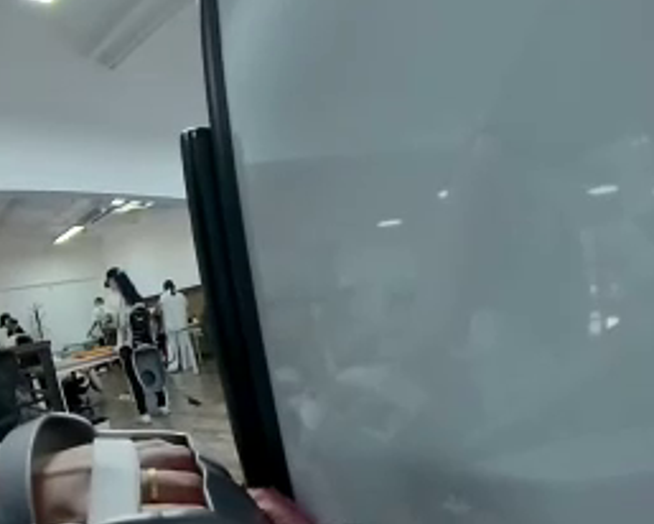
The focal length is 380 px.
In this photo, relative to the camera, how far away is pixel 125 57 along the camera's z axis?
331.3cm

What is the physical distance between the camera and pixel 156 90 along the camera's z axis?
3839mm

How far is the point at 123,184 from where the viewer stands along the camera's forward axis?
341.9cm

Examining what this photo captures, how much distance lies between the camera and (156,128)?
3.818 m

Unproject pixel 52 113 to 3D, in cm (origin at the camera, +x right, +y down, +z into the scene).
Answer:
(-230.8, -135.2, 288.9)

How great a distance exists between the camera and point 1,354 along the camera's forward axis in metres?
2.055

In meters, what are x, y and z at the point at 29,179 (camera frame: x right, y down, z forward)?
(-2.333, -0.744, 2.661)

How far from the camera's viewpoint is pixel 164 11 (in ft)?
9.548

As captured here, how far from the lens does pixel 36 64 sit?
2.752 meters

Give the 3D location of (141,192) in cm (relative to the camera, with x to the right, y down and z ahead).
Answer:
(-178.2, -71.9, 357.8)

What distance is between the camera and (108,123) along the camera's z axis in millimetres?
3350

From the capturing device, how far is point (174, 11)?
9.608ft
